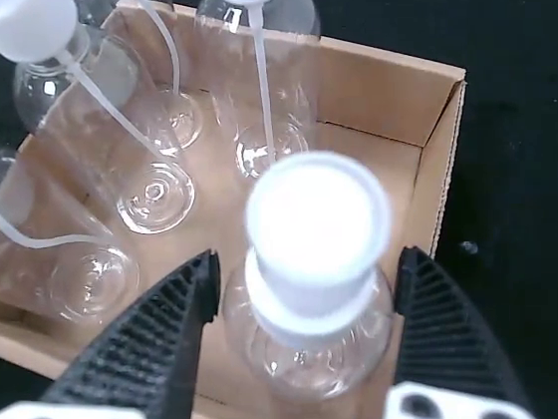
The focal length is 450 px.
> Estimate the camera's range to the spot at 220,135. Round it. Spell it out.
Twenty-two centimetres
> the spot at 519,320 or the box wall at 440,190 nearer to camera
The box wall at 440,190
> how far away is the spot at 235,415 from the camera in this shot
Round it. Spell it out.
Sixteen centimetres
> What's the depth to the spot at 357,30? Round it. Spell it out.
Twenty-five centimetres
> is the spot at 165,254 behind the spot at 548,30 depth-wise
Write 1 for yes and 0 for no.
0
